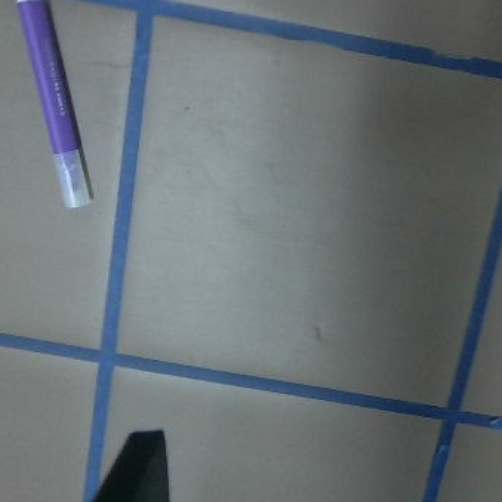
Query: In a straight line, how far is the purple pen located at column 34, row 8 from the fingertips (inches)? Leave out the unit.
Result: 14.0
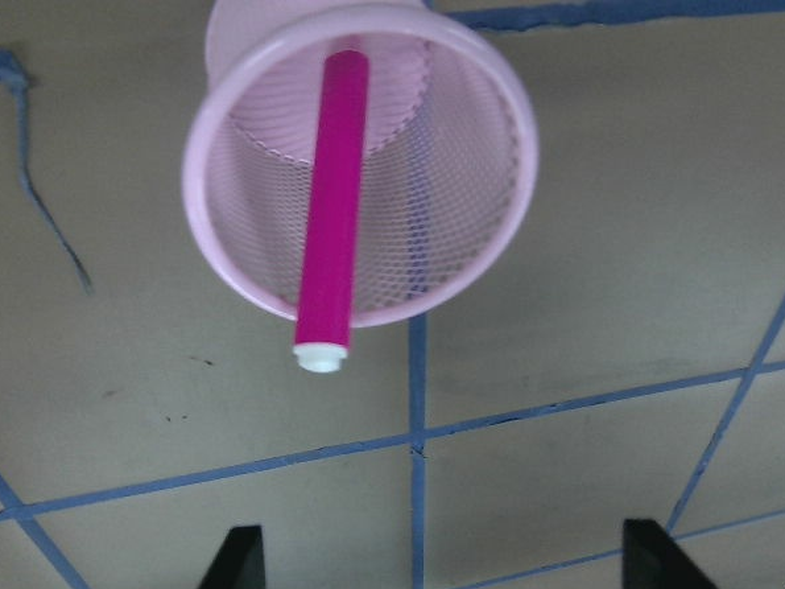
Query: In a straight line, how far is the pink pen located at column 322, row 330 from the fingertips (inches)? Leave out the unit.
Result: 2.5
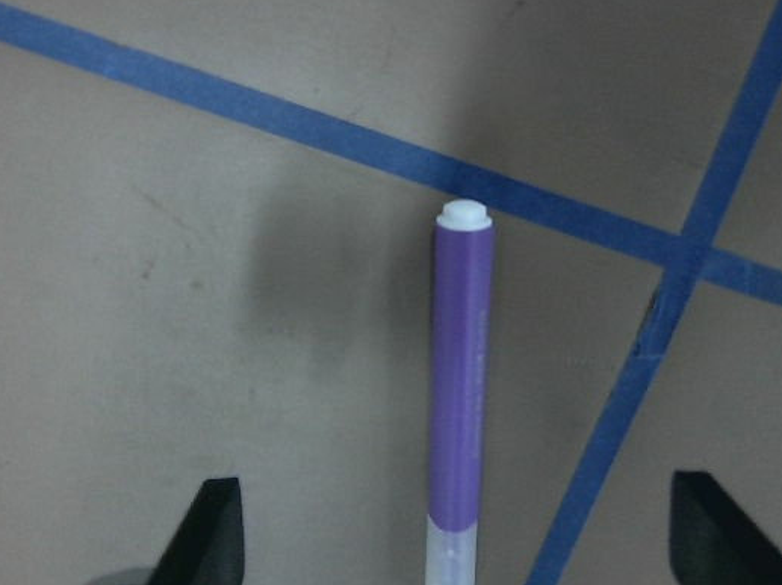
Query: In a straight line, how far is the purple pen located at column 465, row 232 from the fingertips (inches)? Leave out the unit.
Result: 2.8
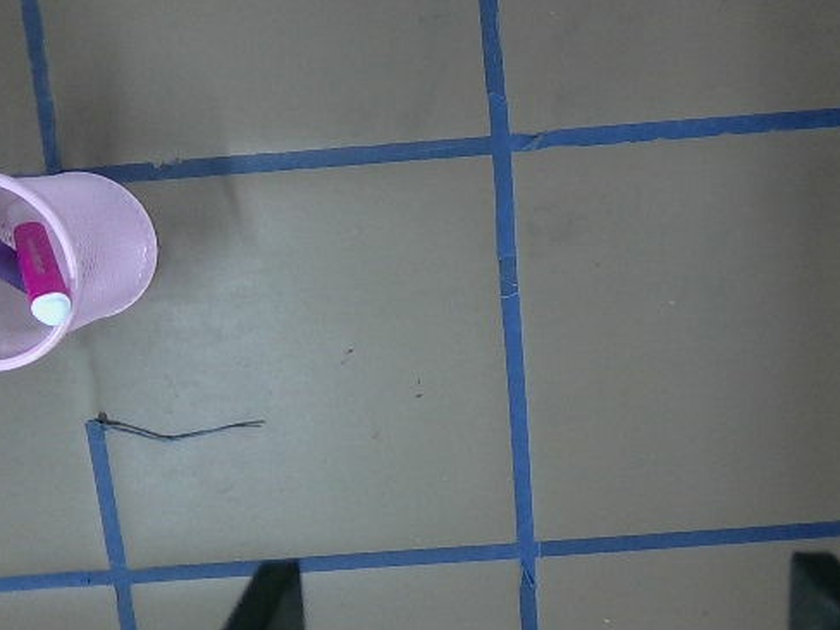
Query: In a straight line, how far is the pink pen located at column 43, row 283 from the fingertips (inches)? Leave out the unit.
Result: 10.8
